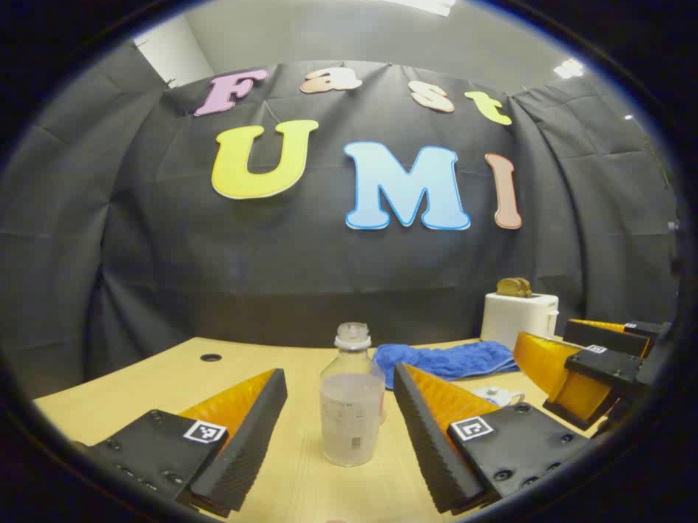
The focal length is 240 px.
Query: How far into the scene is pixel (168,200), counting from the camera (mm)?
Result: ~622 mm
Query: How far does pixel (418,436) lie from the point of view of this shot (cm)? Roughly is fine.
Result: ~8 cm
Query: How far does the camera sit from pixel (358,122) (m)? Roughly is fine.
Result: ~0.70 m
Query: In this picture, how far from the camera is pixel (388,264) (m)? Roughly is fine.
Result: ~0.68 m
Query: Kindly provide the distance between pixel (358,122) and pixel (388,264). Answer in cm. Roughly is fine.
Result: ~57 cm
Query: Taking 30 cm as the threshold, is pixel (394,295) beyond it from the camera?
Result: Yes
